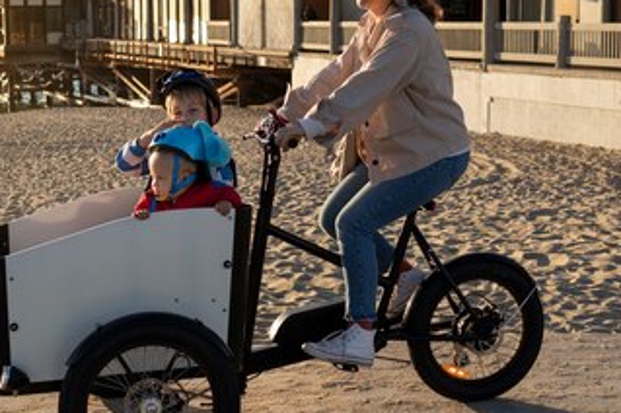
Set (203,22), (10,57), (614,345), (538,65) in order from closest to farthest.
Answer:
(614,345)
(538,65)
(203,22)
(10,57)

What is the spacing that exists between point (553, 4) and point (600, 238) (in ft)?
45.7

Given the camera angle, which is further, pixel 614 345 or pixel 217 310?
pixel 614 345

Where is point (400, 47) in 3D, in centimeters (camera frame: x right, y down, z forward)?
(38, -68, 456)

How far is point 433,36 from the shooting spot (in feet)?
15.5

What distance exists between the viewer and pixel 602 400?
542 cm

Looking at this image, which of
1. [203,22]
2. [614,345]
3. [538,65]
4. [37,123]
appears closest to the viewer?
[614,345]

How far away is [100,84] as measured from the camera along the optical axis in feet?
162

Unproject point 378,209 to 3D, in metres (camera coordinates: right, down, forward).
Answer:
(0.30, 0.01, 4.71)

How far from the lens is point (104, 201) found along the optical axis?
4958mm

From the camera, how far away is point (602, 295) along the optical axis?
7862mm

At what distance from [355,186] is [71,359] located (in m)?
1.54

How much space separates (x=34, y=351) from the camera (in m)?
4.30

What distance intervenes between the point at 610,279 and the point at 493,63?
44.9 feet

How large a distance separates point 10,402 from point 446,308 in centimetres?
225

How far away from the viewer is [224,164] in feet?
14.8

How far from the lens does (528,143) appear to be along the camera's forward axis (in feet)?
63.3

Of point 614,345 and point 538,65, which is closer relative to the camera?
point 614,345

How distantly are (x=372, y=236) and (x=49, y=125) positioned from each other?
892 inches

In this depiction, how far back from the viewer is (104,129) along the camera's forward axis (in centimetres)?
2475

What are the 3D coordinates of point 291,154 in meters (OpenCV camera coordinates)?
(-0.32, -0.85, 17.54)

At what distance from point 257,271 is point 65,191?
1032cm

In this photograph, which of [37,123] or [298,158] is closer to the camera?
[298,158]
